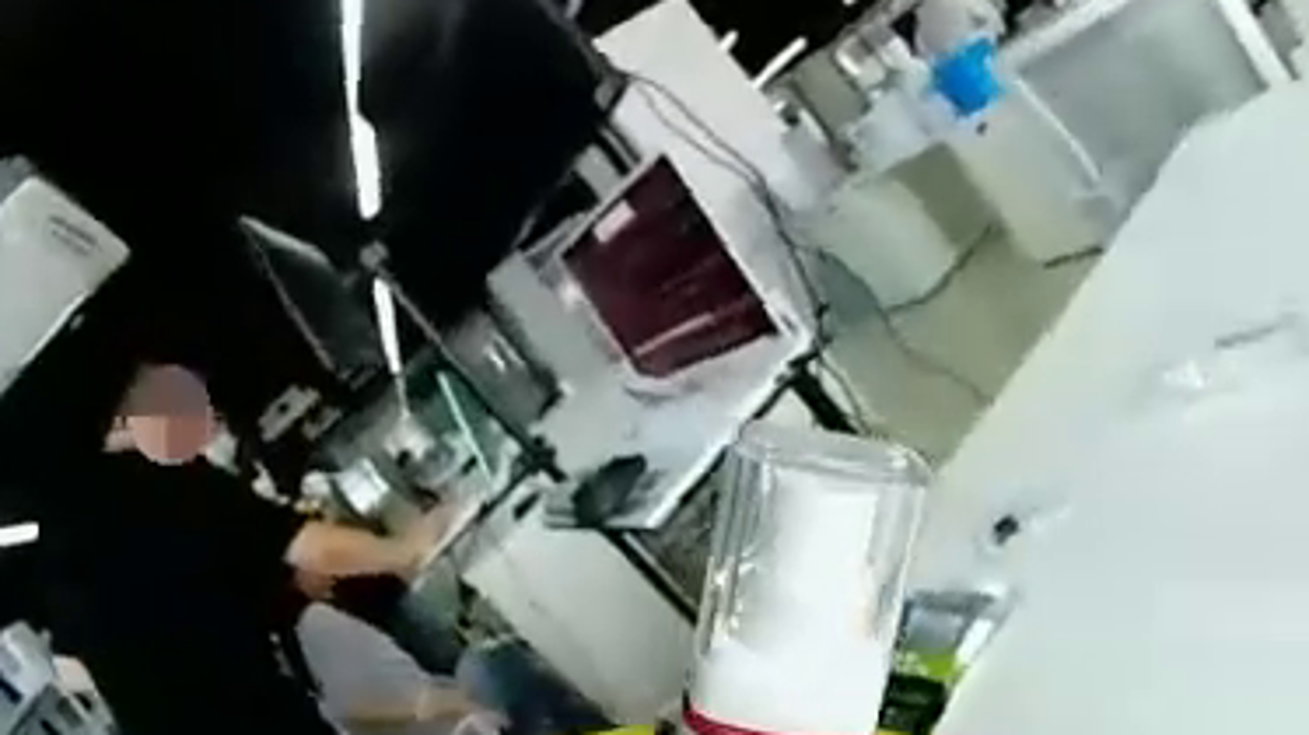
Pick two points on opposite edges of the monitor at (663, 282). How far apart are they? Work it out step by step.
True size ≈ 21.2 cm
Edge pixels: (609, 201), (712, 356)
Apparent size = sqrt((712 - 609)^2 + (356 - 201)^2) = 186 px
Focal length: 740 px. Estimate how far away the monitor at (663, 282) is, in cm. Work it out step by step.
Depth = focal length * true size / apparent size = 740 * 21.2 / 186 = 84.3 cm
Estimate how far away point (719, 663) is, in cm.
9.3
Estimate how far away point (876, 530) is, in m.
0.091
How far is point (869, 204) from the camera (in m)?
3.616
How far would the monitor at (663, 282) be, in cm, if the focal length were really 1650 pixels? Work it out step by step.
Depth = focal length * true size / apparent size = 1650 * 21.2 / 186 = 188.1 cm
